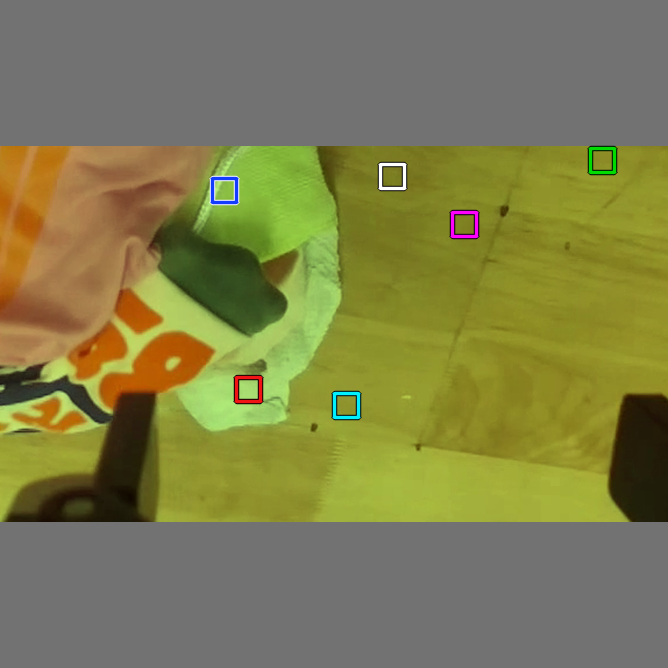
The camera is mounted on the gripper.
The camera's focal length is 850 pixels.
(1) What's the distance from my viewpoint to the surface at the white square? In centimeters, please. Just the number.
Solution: 44.2
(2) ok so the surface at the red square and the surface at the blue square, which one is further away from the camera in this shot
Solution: surface at the red square
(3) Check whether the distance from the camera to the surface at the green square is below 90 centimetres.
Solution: yes
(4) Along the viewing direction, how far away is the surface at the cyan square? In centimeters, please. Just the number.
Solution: 50.6
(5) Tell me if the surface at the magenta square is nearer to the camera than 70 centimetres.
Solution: yes
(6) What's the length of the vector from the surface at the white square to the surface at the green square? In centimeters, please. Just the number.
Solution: 10.7
